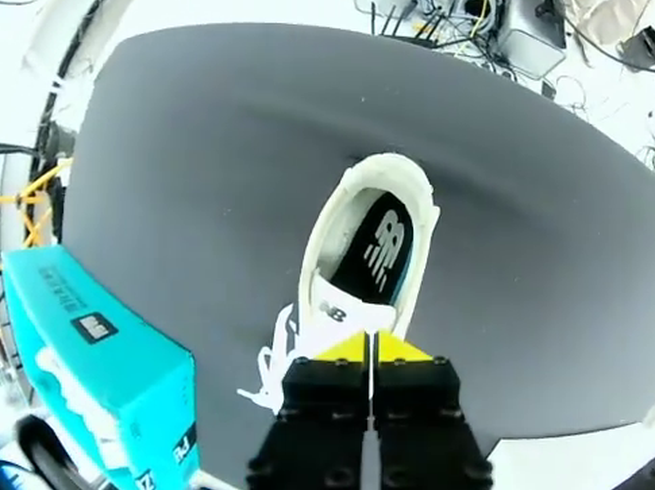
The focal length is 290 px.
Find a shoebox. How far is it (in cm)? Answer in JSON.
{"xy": [153, 405], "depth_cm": 19.2}
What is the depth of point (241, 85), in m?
0.26
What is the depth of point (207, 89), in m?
0.26
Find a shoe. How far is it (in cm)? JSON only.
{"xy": [369, 243], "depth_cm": 22.1}
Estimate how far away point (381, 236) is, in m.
0.22
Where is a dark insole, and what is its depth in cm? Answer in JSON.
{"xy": [369, 273], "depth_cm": 22.1}
